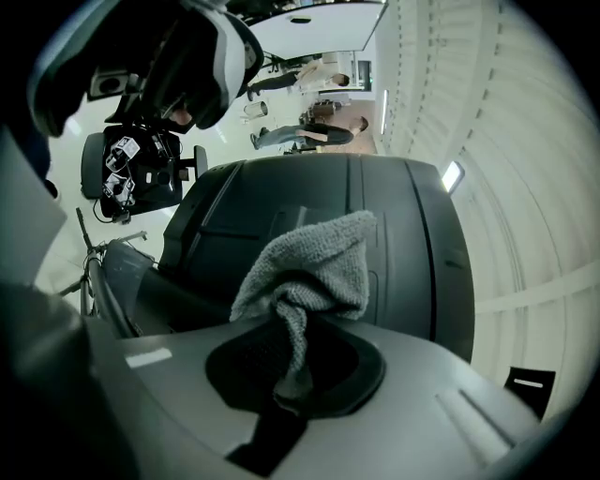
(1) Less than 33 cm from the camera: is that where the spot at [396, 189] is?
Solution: Yes
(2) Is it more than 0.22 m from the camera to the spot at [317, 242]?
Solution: No
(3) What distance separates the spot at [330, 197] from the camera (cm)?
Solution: ~25.1 cm
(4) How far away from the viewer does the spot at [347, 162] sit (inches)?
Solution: ~11.5 in
